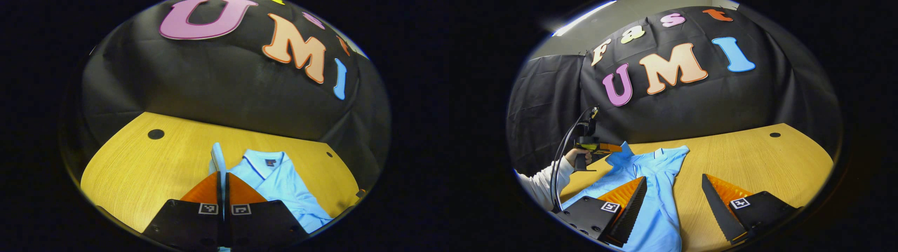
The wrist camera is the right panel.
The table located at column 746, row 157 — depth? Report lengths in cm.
29.9cm
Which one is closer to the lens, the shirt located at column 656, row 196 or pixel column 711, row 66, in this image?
the shirt located at column 656, row 196
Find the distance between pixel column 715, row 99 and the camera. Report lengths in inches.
21.2in
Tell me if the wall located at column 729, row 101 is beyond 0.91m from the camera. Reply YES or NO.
NO
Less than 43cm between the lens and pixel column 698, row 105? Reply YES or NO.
NO
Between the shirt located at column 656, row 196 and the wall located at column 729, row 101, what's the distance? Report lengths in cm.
56.8cm
